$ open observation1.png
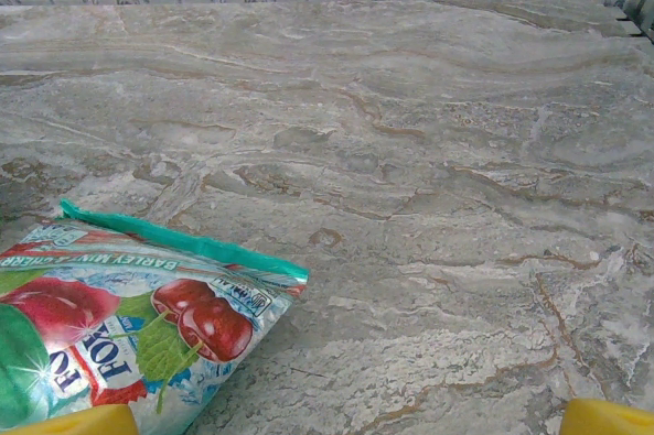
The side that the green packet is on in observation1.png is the left.
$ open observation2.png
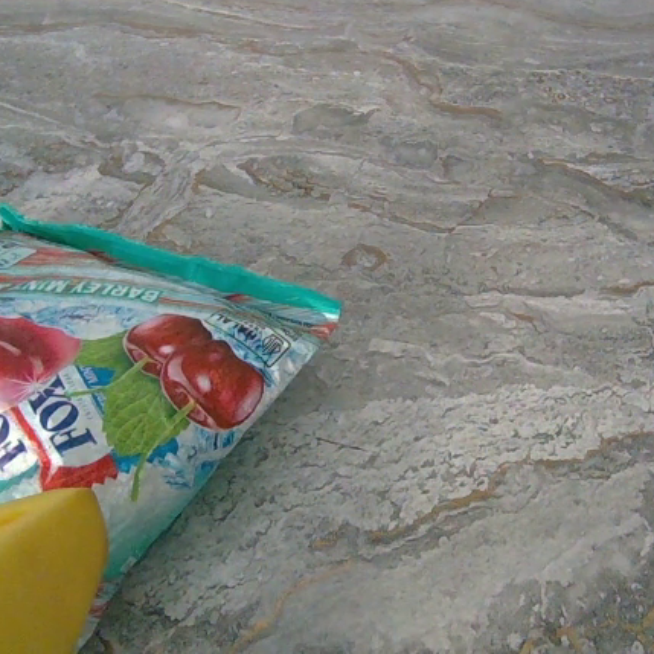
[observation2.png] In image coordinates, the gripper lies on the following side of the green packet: right.
